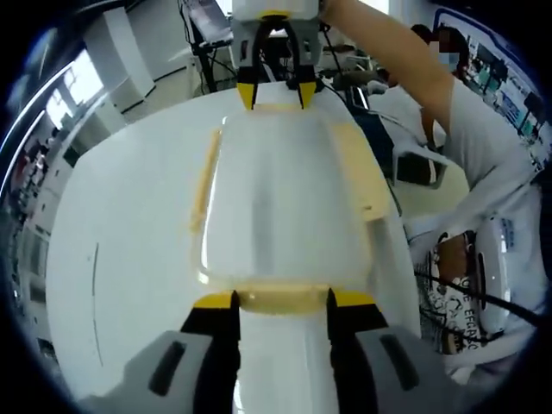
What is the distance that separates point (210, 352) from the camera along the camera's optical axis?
47 millimetres

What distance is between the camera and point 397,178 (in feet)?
2.172

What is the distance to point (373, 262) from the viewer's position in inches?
7.77

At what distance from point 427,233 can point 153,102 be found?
3.751 meters

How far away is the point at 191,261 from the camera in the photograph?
8.52 inches

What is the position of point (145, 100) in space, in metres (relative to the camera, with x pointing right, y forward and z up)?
(-2.662, 2.380, 2.083)

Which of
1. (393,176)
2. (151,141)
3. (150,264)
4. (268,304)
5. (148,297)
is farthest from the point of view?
(393,176)

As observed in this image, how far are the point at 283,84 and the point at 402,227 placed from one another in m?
0.451

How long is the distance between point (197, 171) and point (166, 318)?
0.243 metres

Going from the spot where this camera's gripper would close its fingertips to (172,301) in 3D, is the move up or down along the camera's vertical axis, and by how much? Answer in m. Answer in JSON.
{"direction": "down", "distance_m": 0.079}

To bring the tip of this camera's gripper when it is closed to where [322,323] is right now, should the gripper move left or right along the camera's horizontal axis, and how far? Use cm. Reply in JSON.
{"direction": "right", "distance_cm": 5.0}

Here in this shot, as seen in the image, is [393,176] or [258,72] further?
[393,176]

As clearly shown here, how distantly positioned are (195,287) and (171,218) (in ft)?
0.384

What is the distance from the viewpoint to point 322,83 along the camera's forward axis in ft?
1.243

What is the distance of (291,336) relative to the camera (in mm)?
167

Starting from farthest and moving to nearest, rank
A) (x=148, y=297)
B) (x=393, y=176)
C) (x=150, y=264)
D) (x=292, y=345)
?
(x=393, y=176) → (x=150, y=264) → (x=148, y=297) → (x=292, y=345)

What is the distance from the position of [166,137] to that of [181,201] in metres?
0.219

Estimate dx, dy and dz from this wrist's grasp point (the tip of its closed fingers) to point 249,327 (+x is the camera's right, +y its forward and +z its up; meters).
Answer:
(-0.033, 0.051, -0.090)

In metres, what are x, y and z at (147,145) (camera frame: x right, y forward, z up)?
(-0.338, 0.355, 0.155)

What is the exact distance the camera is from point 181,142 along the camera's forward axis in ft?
1.101

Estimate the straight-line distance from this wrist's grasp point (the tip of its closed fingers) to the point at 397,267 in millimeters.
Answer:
168

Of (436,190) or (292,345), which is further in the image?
(436,190)

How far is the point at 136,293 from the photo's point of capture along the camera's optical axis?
193 mm

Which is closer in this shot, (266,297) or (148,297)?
(266,297)

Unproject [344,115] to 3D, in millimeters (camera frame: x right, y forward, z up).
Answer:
(135, 332, 191)

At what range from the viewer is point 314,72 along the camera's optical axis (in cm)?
16.7

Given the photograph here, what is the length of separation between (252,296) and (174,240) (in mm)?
185
